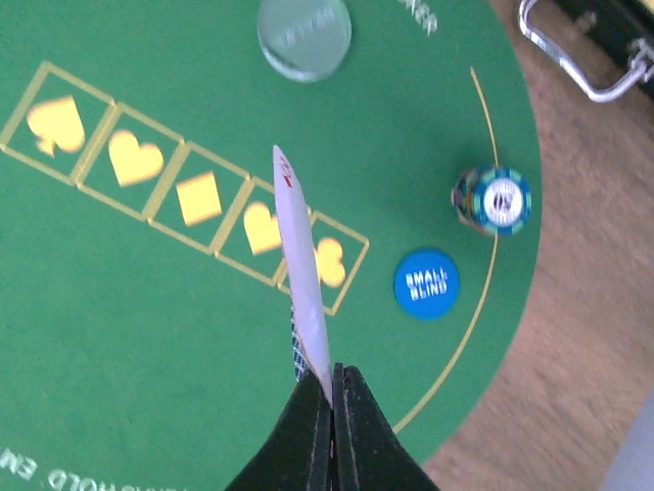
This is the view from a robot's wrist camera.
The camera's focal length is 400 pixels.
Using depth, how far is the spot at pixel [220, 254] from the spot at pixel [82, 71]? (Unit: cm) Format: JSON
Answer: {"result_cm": 13.5}
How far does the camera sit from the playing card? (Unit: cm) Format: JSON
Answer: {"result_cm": 10.0}
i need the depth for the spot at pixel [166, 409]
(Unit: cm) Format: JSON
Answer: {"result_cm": 25.4}
